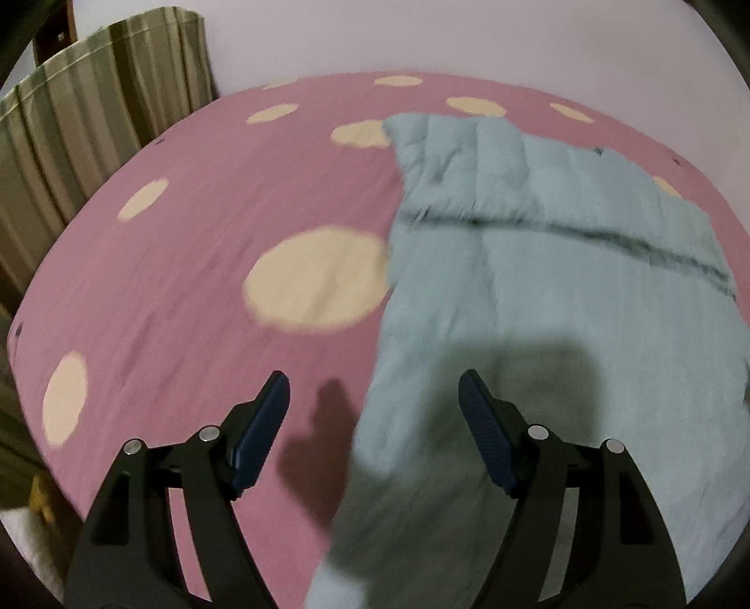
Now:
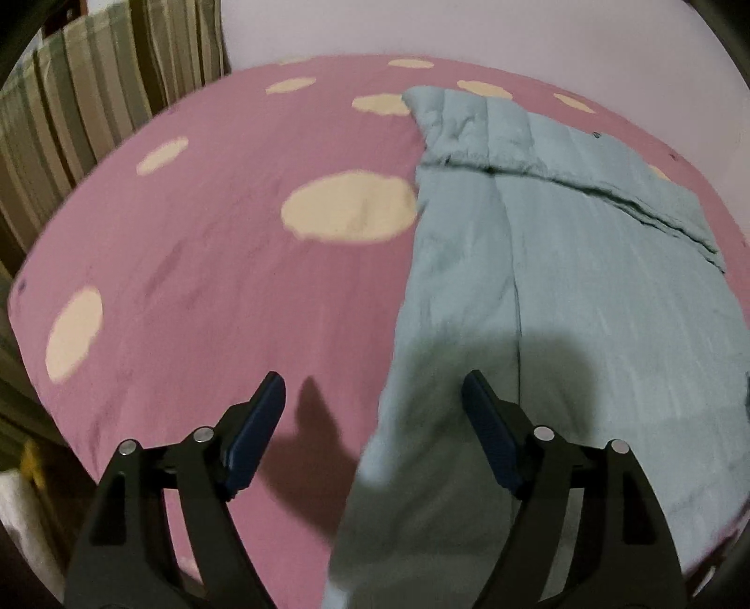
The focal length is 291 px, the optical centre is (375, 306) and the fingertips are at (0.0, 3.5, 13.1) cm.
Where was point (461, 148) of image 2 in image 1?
[443, 196]
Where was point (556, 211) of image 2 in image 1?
[551, 273]
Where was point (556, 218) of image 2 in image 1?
[551, 286]
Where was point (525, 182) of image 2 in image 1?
[516, 235]
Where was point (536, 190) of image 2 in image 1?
[528, 244]
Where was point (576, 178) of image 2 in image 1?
[578, 224]
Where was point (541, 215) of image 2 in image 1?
[533, 284]
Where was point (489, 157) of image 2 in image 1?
[475, 205]
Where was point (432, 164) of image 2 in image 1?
[409, 217]
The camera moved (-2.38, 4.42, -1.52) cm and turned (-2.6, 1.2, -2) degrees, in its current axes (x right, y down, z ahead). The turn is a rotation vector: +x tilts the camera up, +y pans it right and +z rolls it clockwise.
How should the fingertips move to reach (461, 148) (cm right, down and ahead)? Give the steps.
Same point in image 1: (443, 196)
Lens distortion: too large to triangulate
Depth by eye ≈ 21.1 cm
Right of the camera ≈ 7.2 cm
Down from the camera ≈ -13.4 cm
From the fingertips = (right, down, depth) − fingertips = (7.2, -13.4, 21.1) − (0.0, 3.5, 13.1) = (7.2, -16.9, 8.0) cm
Between the fingers? no
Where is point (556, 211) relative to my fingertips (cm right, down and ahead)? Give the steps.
Same point in image 1: (551, 273)
Lens distortion: too large to triangulate
Depth by eye ≈ 17.0 cm
Right of the camera ≈ 12.9 cm
Down from the camera ≈ -6.8 cm
From the fingertips = (right, down, depth) − fingertips = (12.9, -6.8, 17.0) − (0.0, 3.5, 13.1) = (12.9, -10.3, 3.9) cm
Between the fingers? no
